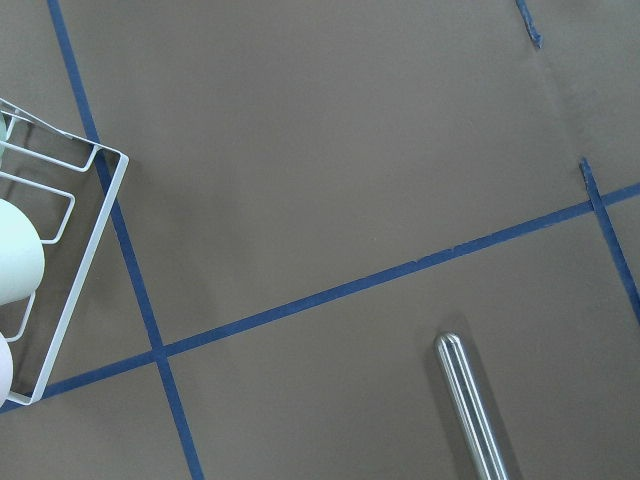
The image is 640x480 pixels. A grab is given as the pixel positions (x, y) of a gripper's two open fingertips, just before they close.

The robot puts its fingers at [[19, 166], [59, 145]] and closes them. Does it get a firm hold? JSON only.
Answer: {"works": true}

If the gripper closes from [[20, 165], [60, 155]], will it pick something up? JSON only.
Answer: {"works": true}

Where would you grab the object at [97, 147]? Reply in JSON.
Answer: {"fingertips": [[43, 178], [56, 143]]}

